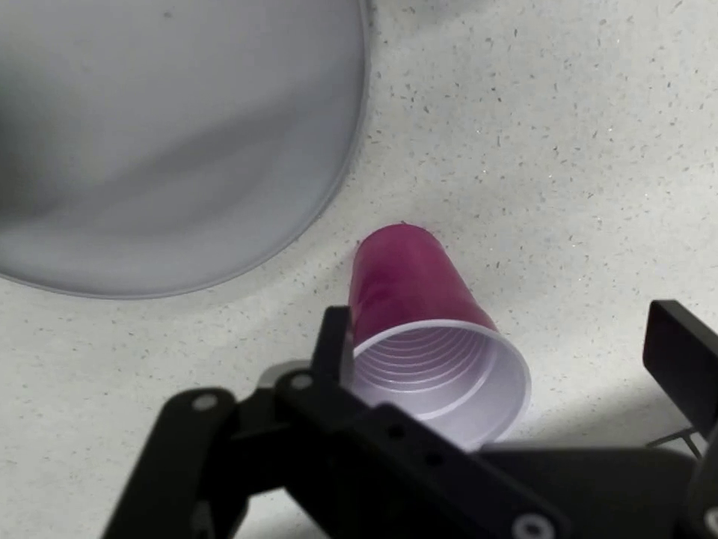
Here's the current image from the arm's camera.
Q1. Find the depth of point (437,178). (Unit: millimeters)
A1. 310mm

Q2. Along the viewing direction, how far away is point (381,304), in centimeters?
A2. 24.3cm

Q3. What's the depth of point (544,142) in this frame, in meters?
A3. 0.302m

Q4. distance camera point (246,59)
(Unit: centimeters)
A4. 26.7cm

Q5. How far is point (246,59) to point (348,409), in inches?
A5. 8.5in

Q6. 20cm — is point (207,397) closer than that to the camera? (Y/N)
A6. Y

